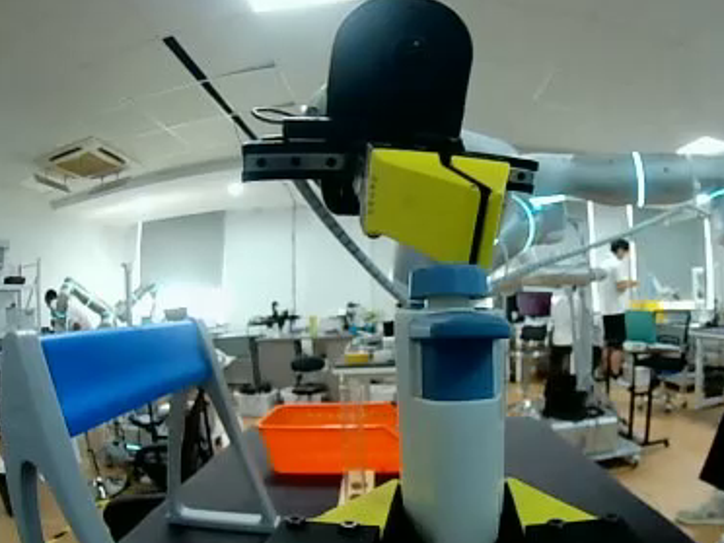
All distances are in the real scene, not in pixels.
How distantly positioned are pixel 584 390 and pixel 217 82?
3283mm

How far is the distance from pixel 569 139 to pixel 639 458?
3.038 metres

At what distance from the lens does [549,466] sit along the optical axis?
57.5 centimetres

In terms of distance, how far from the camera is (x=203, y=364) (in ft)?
1.465

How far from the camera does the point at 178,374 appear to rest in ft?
1.253

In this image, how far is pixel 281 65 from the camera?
2.514 m

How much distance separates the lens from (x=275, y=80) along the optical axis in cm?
270.9

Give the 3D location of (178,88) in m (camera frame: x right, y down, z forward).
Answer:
(-1.386, -1.340, 2.592)

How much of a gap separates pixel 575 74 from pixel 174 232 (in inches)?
212.83

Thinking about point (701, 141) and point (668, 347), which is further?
point (701, 141)

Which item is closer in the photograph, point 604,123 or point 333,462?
point 333,462

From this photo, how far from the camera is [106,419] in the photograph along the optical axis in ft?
0.828

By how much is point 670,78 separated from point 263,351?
4491 mm

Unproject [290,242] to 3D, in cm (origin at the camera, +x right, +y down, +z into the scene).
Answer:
(-93.0, -38.8, 533.9)

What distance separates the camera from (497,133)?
12.042ft

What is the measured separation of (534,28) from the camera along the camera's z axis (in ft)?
6.594

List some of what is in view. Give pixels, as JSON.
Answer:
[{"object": "plunger", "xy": [448, 285]}]
